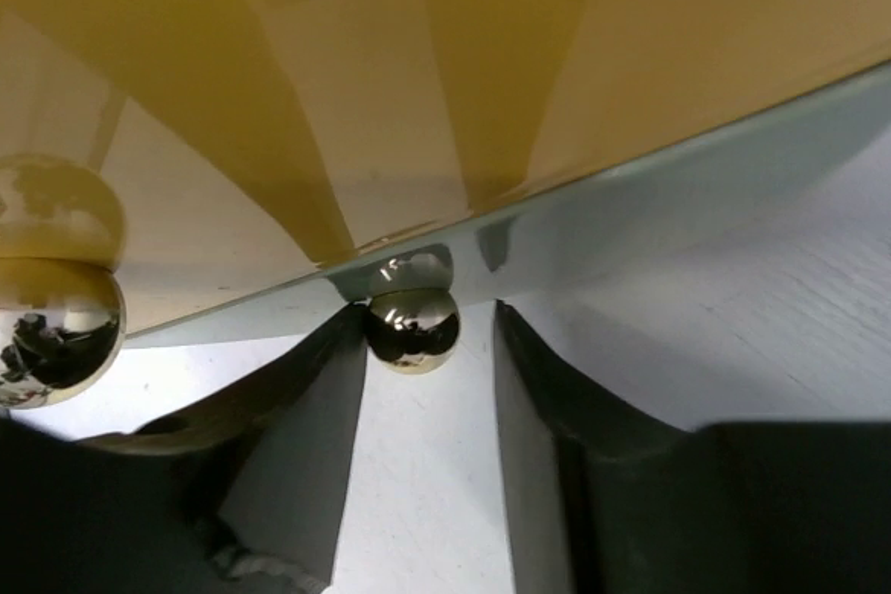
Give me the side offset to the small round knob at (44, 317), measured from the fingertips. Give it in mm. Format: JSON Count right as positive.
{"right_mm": -53}
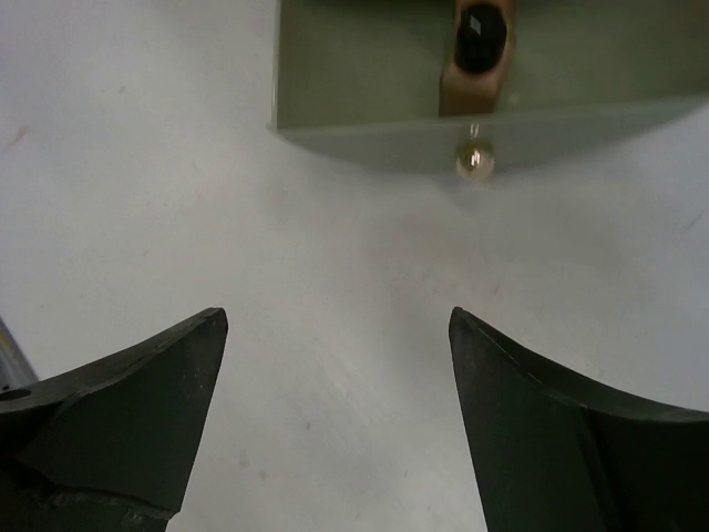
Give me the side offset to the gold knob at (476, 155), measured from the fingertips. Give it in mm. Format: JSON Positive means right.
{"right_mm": 72}
